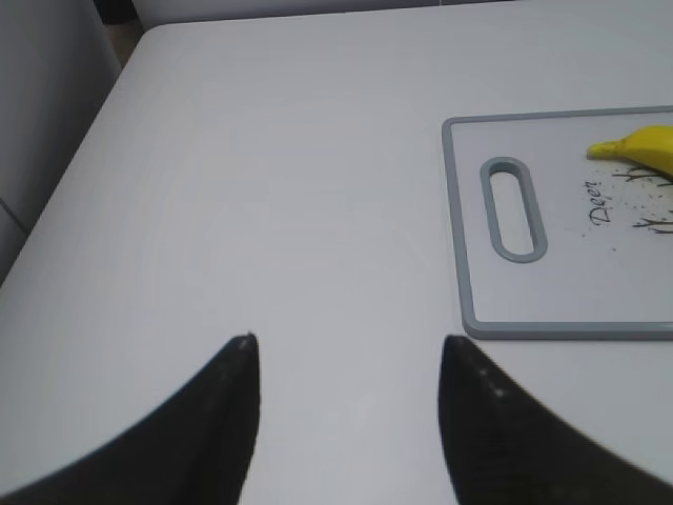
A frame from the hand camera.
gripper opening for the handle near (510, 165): 4.1 centimeters
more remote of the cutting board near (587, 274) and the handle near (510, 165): the handle
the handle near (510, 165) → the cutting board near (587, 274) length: 12.1 centimeters
